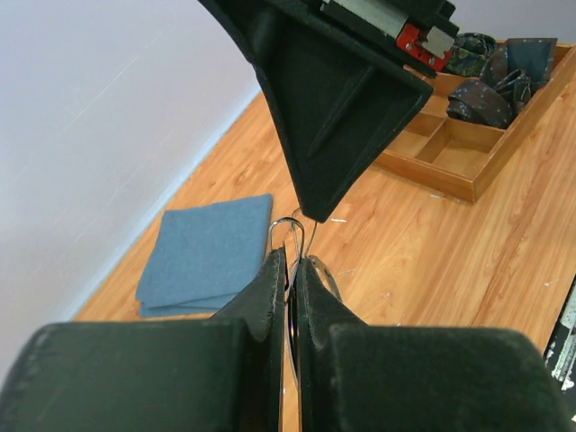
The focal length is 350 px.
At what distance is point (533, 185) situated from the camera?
1.450 feet

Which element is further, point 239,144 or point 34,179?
point 239,144

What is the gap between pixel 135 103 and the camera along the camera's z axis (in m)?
0.701

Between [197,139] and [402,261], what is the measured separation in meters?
0.567

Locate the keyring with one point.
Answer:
(288,227)

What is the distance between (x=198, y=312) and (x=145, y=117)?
422 millimetres

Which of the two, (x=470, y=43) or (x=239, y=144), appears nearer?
(x=470, y=43)

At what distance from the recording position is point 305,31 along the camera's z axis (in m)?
0.125

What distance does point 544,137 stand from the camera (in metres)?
0.473

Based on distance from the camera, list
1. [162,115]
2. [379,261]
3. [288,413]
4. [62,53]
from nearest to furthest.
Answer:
[288,413] → [379,261] → [62,53] → [162,115]

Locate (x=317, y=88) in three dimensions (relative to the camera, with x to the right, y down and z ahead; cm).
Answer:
(0.9, -5.1, 13.6)

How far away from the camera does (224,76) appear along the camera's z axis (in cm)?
82.4

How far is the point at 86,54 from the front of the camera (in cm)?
61.9

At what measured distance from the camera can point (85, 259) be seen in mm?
717

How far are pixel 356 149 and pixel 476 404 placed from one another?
12.9 centimetres

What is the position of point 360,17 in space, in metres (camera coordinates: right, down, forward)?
(0.022, -0.065, 0.113)

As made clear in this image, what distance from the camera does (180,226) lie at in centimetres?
67.2

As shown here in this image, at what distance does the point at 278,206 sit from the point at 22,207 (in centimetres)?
45.5
